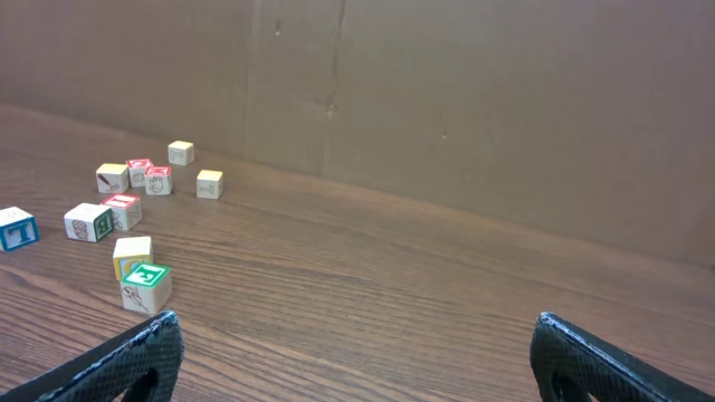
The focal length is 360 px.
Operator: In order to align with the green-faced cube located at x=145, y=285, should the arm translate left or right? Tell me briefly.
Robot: I'm going with left.
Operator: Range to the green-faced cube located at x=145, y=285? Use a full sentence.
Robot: The camera is 12.0 in from the green-faced cube located at x=145, y=285.
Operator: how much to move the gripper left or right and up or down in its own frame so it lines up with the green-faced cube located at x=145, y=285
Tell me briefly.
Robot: You'd move 7.0 in left and 4.8 in down.
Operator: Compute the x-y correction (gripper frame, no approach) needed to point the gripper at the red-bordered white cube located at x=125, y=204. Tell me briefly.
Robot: It's 10.2 in left and 4.1 in down.
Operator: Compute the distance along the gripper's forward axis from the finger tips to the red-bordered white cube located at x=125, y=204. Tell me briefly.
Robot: 11.6 in along the approach axis.
